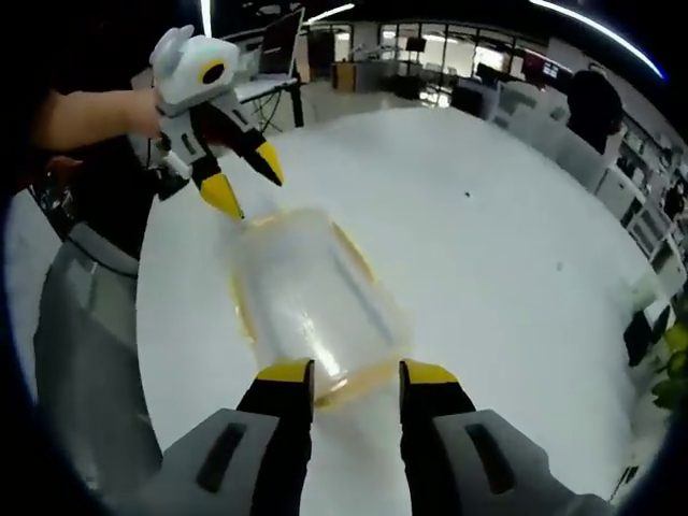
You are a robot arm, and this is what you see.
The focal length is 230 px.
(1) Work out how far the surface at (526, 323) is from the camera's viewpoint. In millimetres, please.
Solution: 210 millimetres, roughly.
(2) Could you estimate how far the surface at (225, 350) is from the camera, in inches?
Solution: Estimated at 8.1 inches.
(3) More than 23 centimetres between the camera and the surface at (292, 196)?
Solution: yep
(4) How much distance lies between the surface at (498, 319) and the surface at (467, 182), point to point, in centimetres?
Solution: They're about 28.4 centimetres apart.
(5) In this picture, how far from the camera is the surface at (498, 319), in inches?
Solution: About 8.6 inches from the camera.
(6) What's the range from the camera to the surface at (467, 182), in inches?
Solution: Roughly 15.2 inches.
